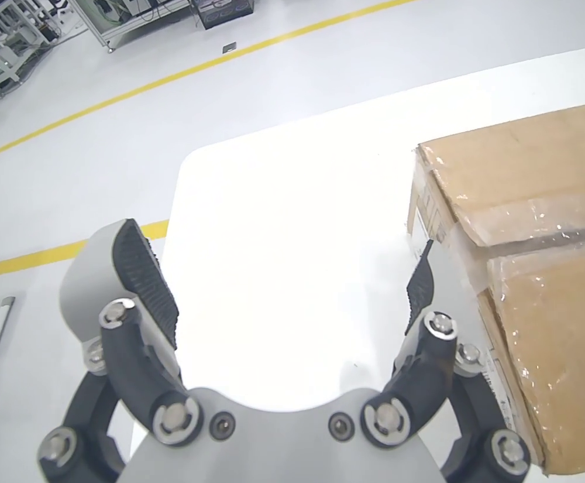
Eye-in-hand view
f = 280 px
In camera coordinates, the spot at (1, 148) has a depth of 2.4 meters.
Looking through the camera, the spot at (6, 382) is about 1.1 meters away.
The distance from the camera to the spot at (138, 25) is 2.6 meters.
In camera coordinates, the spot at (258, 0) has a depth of 2.4 meters.
